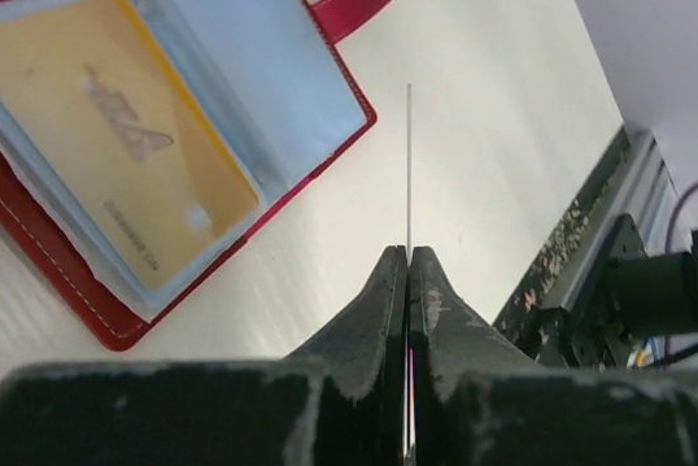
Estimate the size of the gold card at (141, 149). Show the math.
True size ≈ 8.6 cm
Edges: (36, 13), (213, 243)
Size in pixels = √((213 − 36)² + (243 − 13)²) = 290 px
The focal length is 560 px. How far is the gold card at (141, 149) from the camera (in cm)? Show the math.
Depth = focal length × true size / size in pixels = 560 × 8.6 / 290 = 16.6 cm
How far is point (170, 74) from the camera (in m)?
0.192
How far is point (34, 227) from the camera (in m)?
0.155
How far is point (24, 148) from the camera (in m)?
0.153
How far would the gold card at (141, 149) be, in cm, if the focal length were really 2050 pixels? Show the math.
Depth = focal length × true size / size in pixels = 2050 × 8.6 / 290 = 60.8 cm
